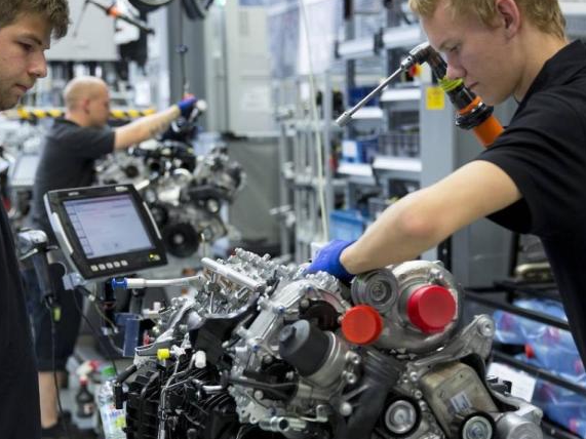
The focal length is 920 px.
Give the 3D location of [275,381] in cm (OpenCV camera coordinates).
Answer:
(-3, 31, 176)

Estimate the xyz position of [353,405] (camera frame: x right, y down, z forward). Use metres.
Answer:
(0.11, 0.34, 1.70)

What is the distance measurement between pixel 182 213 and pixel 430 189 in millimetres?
3922

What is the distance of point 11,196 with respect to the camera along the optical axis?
698 cm

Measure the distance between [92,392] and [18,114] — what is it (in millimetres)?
3163

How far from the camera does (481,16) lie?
1630mm

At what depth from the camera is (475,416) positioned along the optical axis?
5.68 ft

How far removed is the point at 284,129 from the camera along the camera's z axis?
7.38 m

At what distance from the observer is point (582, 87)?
157 cm

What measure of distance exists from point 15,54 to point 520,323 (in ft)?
7.88

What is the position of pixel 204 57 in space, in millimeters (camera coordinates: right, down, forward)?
(-747, -1368, 7839)

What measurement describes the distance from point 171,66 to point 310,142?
1726 millimetres

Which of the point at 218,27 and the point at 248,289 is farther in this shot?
the point at 218,27

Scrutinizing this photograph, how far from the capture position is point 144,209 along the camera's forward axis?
11.7 ft

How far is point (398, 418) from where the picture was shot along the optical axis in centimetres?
172

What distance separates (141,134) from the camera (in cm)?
532

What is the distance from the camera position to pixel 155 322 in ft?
8.50

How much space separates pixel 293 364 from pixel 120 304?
1.52m

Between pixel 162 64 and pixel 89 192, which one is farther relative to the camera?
pixel 162 64

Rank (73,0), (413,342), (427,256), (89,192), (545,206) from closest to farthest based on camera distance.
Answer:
(545,206), (413,342), (89,192), (427,256), (73,0)

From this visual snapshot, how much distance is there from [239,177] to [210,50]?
263cm

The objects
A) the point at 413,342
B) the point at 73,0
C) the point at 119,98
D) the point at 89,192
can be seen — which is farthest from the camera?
the point at 119,98

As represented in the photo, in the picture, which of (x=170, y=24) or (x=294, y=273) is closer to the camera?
(x=294, y=273)
